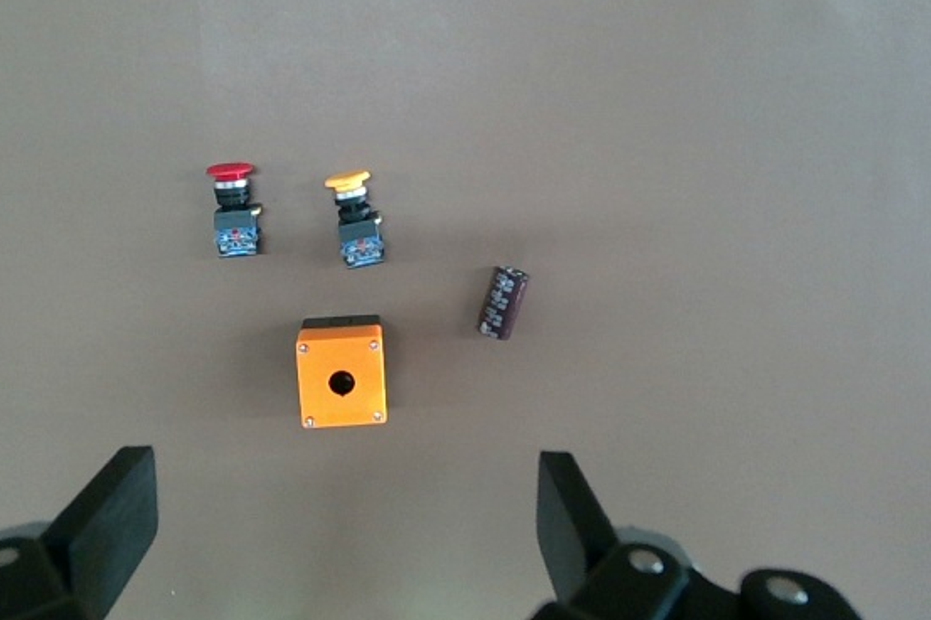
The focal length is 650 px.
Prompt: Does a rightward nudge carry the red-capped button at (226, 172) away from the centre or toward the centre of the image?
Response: toward the centre

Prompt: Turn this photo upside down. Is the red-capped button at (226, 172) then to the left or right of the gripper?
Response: right

